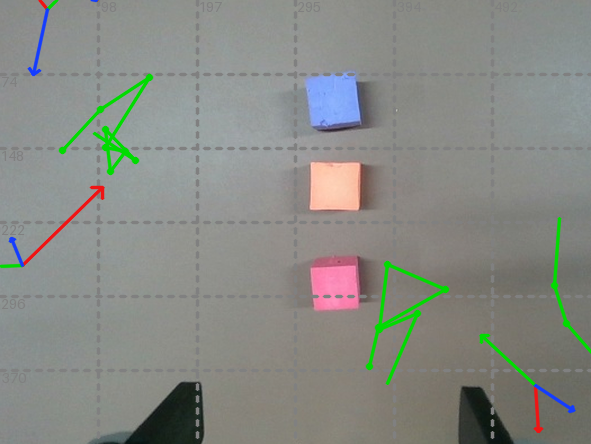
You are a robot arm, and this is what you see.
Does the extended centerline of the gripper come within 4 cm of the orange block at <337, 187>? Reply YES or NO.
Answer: NO.
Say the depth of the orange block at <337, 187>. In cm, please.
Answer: Around 55.2 cm.
